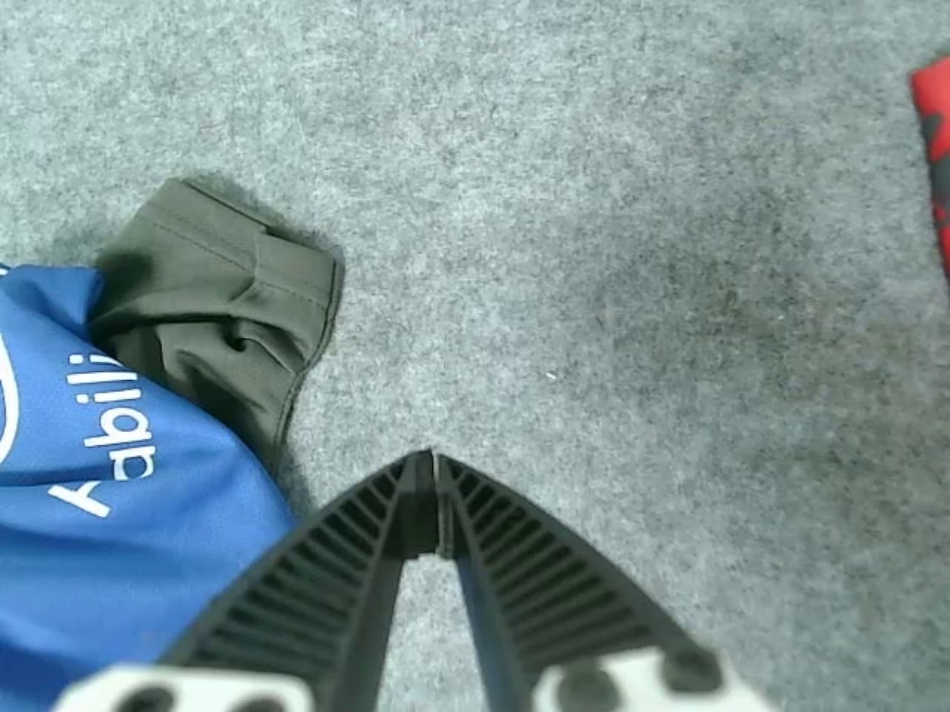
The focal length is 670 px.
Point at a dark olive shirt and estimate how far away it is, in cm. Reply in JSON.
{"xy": [224, 318], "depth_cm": 22.1}
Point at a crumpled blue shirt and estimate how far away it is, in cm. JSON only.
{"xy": [120, 506], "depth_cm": 20.1}
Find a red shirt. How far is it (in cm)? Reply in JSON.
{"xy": [934, 134], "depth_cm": 20.4}
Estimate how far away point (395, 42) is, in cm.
23.7
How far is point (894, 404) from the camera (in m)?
0.206
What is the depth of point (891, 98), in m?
0.211
